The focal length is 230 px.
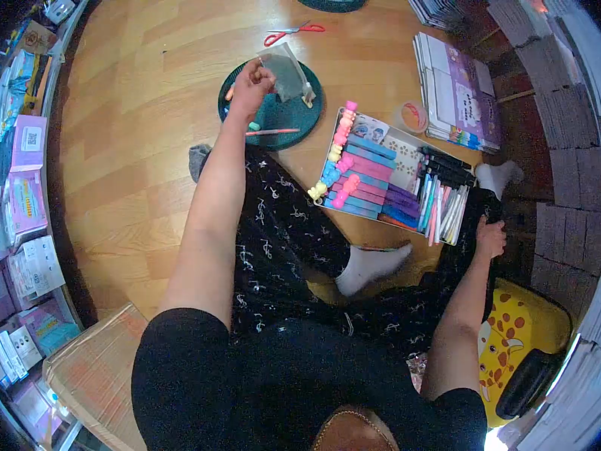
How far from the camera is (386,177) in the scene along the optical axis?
0.509 meters

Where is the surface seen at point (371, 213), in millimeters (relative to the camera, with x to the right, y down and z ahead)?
(155, -27, 491)

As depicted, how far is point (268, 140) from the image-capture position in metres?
0.511

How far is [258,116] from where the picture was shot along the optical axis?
0.498 metres

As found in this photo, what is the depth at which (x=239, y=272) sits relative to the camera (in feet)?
1.288

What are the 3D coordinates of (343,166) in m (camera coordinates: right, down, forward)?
(0.087, -0.120, 0.454)

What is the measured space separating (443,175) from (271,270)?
467 mm

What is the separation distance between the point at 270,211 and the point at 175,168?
337 mm

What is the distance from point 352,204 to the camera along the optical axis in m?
0.479

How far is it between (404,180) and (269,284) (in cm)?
42.3

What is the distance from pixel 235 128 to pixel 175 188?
30.6 centimetres

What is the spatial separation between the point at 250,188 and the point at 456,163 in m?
0.507

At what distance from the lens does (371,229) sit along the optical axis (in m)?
0.572

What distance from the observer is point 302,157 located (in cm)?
53.0

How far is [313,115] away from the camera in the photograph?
509 millimetres

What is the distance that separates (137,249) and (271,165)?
1.526 feet

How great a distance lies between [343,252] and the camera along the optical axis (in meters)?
0.508

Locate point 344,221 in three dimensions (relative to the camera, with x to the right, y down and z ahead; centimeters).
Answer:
(10.7, -1.0, 55.5)
